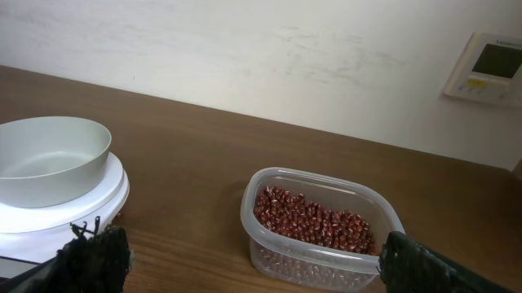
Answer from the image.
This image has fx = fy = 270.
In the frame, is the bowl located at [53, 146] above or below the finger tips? Above.
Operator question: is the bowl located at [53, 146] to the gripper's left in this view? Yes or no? Yes.
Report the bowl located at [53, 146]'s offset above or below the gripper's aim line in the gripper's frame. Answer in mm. down 60
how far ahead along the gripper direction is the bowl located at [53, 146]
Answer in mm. 211
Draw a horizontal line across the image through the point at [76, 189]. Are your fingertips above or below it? Below.
